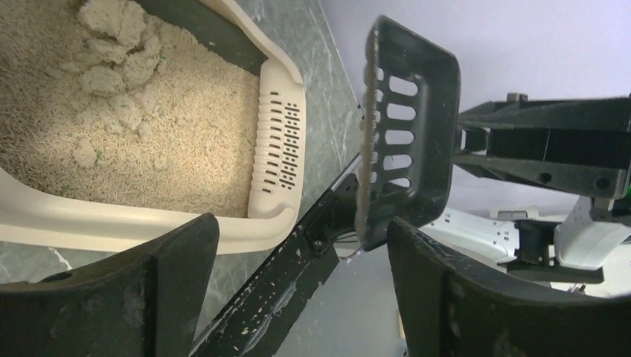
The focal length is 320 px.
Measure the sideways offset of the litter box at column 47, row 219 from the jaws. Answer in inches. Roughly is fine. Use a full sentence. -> The sideways correction needed to align the end effector with the litter box at column 47, row 219 is 7in left.
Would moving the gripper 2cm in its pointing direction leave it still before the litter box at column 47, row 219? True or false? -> true
